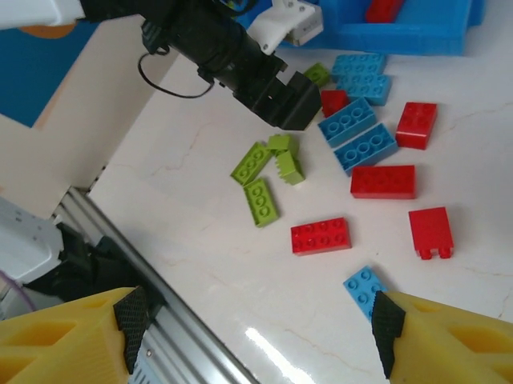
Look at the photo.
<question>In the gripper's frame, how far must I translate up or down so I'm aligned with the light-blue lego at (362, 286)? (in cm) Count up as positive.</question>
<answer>-15.0</answer>
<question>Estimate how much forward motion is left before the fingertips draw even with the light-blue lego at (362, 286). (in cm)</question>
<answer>16.7</answer>
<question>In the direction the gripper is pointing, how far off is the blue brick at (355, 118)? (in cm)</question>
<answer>30.6</answer>
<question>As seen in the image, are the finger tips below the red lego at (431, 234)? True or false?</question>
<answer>True</answer>
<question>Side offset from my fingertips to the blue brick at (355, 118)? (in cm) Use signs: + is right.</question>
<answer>11.5</answer>
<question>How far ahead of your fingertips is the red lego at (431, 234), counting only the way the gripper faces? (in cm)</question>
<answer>17.0</answer>
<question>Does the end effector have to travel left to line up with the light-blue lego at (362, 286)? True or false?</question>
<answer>False</answer>
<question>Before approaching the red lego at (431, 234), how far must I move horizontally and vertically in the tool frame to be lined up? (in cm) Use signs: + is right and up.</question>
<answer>(15.8, -9.0)</answer>
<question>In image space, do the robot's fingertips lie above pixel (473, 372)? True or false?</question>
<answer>True</answer>
